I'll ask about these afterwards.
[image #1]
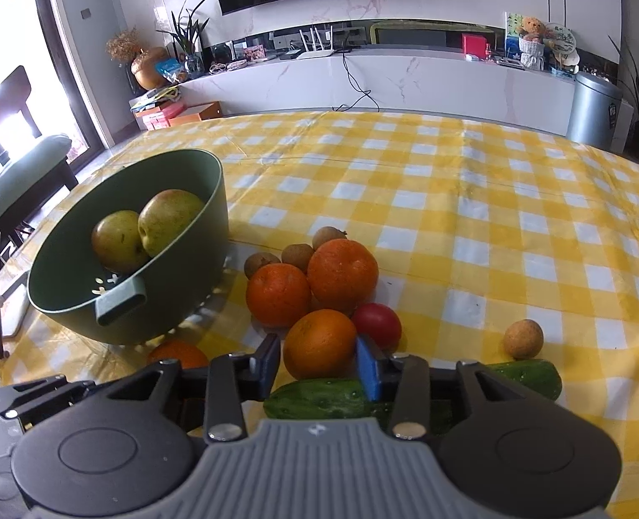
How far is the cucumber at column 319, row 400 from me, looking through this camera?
5.2 inches
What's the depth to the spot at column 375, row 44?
59.1 inches
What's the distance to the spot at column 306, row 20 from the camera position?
58.6 inches
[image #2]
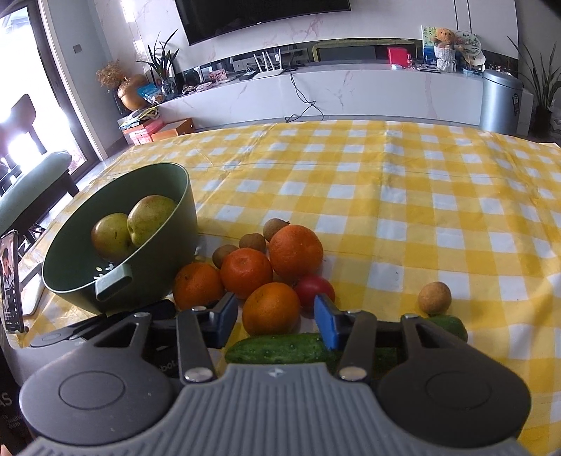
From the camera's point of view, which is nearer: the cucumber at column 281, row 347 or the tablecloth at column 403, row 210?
the cucumber
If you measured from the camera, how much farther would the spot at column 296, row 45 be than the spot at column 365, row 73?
8.5 inches
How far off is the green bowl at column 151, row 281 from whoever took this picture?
8.0 inches
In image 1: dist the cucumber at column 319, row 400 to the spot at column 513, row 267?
7.3 inches
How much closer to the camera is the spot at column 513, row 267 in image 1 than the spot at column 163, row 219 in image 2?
1.8 inches
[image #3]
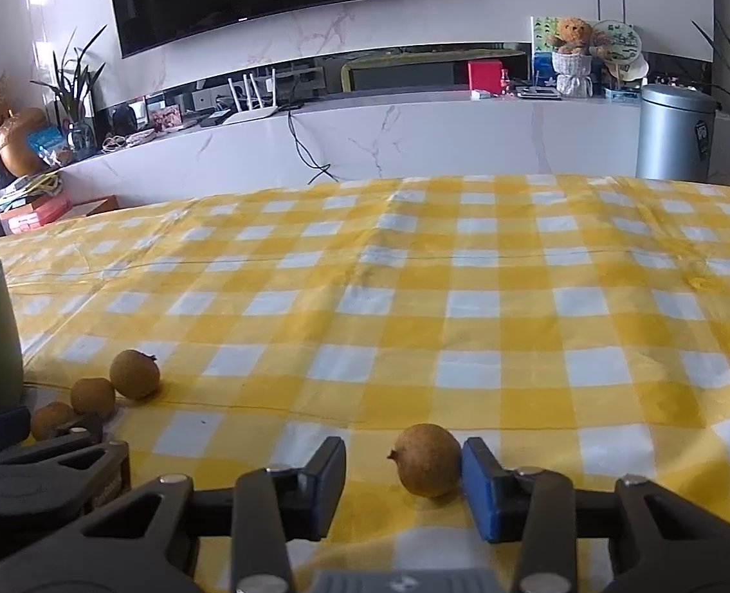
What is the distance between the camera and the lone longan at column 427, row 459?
5.9 inches
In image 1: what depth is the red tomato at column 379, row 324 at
7.1 inches
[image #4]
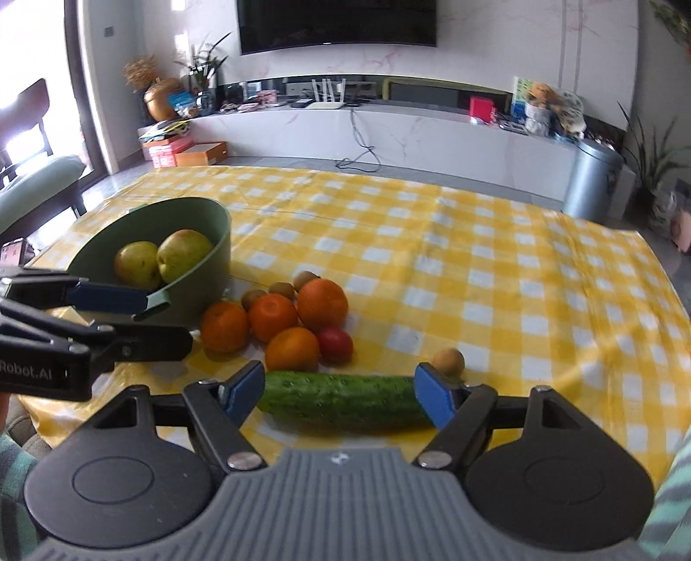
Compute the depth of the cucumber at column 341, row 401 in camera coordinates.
8.1 inches
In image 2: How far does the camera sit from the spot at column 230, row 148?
18.7 inches
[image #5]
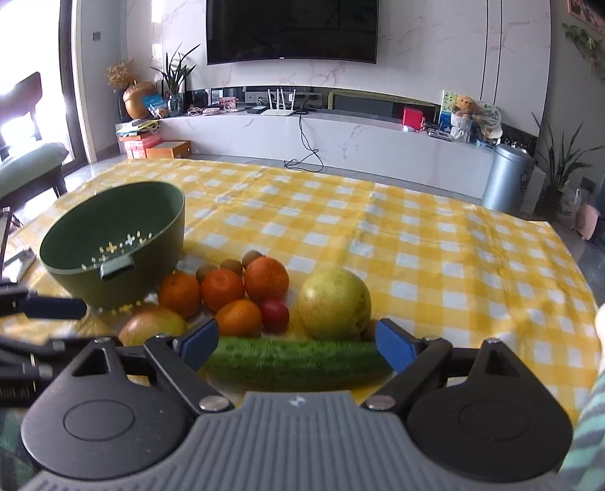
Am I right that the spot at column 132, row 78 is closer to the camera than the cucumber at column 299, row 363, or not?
nope
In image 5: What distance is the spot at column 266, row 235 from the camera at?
15.5 inches
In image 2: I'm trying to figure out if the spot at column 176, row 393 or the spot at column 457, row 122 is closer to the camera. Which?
the spot at column 176, row 393
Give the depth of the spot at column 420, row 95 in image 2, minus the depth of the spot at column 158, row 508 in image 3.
45.7 inches
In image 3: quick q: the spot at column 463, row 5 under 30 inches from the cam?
nope
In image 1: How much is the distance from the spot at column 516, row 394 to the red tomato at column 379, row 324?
4.6 inches
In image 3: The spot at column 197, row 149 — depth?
68.9 inches
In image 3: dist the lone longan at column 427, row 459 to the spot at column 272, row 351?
5.3 inches
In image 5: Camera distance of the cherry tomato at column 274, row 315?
10.1 inches
